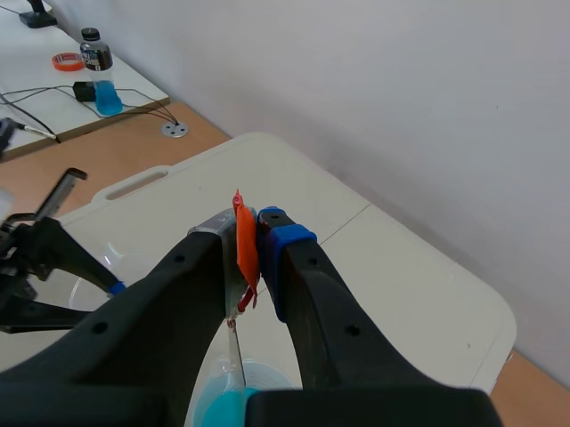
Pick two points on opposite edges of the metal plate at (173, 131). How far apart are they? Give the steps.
True size ≈ 7.2 cm
Edges: (161, 129), (187, 129)
Apparent size = 187 − 161 = 26 px
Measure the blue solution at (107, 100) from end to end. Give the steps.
True size ≈ 9.5 cm
Edges: (106, 80), (109, 115)
Apparent size = √((109 − 106)² + (115 − 80)²) = 35 px
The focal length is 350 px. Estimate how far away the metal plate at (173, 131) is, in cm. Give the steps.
Depth = focal length × true size / apparent size = 350 × 7.2 / 26 = 96.9 cm
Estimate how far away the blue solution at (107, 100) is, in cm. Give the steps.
Depth = focal length × true size / apparent size = 350 × 9.5 / 35 = 95.0 cm
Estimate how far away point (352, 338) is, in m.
0.064
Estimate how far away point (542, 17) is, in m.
0.431
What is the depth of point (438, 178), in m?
0.639
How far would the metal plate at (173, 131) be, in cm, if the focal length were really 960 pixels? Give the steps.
Depth = focal length × true size / apparent size = 960 × 7.2 / 26 = 265.8 cm
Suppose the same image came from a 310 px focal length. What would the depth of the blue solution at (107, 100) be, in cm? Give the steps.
Depth = focal length × true size / apparent size = 310 × 9.5 / 35 = 84.1 cm
